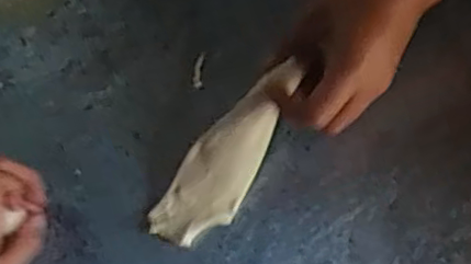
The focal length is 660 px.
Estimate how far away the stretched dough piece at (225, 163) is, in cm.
51.6
